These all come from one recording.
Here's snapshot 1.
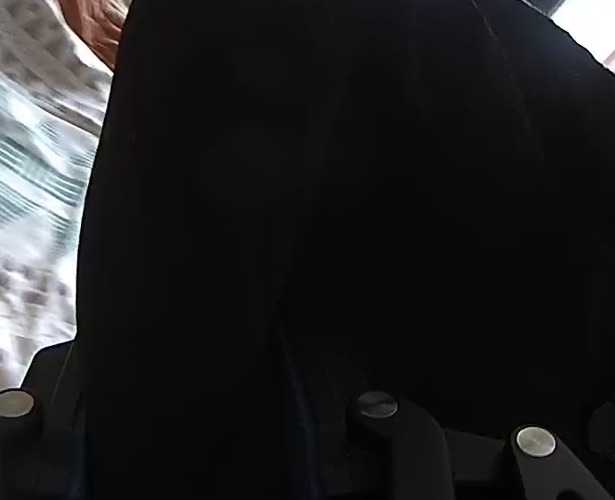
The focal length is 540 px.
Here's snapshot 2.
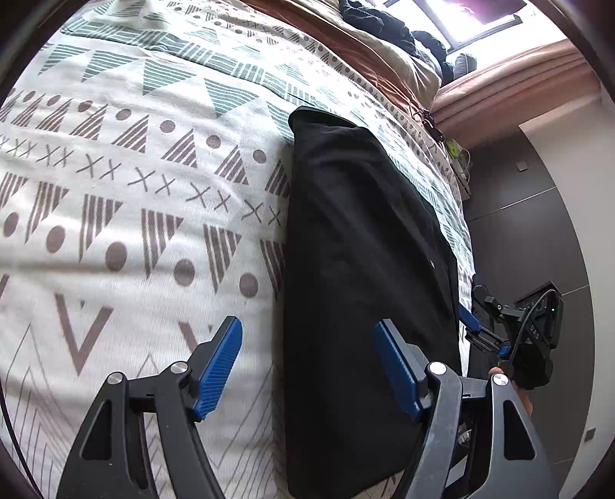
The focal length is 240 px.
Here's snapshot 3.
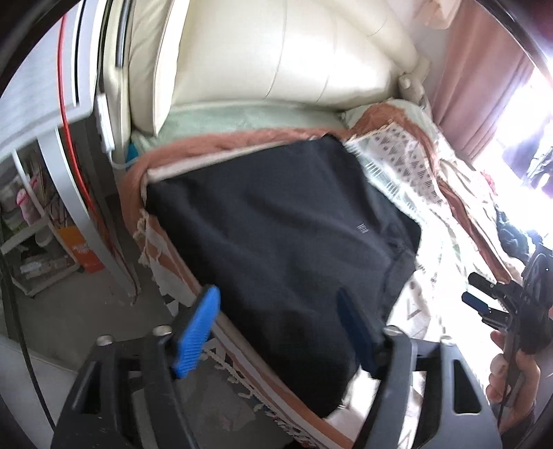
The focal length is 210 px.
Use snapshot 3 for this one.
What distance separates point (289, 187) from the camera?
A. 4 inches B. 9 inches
B.

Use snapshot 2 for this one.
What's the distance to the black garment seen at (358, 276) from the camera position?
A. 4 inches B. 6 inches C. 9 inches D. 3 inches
B.

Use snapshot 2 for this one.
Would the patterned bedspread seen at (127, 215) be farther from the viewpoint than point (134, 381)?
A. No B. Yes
B.

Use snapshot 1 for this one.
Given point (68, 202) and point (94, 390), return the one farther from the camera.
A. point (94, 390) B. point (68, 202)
B.

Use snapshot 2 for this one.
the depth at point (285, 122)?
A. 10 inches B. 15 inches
A.

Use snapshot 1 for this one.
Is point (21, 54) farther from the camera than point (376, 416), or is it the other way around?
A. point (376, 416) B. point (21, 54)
B.

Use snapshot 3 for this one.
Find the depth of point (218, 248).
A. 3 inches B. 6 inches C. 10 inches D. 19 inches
B.

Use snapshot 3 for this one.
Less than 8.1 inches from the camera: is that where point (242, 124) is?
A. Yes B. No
B.

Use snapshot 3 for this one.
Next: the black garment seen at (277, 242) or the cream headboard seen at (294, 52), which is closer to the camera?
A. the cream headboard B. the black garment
B.

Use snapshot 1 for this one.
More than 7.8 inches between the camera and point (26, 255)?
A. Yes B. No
A.

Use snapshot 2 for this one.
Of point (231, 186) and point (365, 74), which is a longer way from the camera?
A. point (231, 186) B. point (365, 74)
B.

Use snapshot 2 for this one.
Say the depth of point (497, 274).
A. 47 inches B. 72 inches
A.

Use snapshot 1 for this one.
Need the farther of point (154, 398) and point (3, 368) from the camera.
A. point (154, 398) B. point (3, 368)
B.

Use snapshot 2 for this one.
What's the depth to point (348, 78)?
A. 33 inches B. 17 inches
B.

